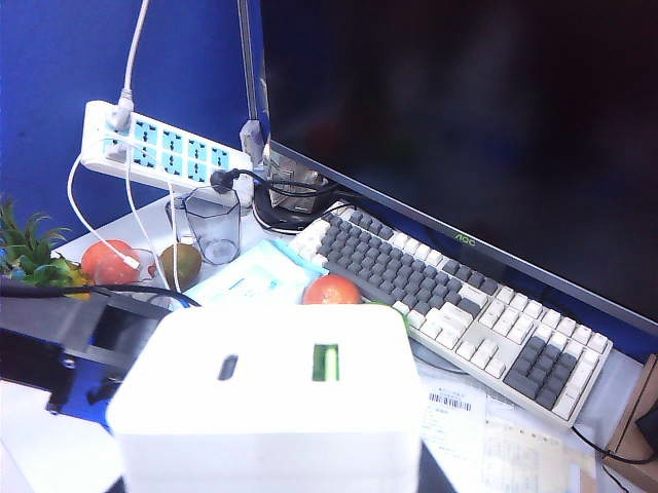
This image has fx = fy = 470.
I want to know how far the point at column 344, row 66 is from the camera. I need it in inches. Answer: 19.6 inches, roughly.
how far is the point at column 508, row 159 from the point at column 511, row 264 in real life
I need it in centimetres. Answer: 12.3 centimetres
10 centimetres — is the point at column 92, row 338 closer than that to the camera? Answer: No.
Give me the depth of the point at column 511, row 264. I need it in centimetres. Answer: 50.4 centimetres from the camera.
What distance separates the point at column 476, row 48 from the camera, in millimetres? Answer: Roughly 404 millimetres from the viewpoint.
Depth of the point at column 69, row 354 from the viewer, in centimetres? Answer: 24.3 centimetres.
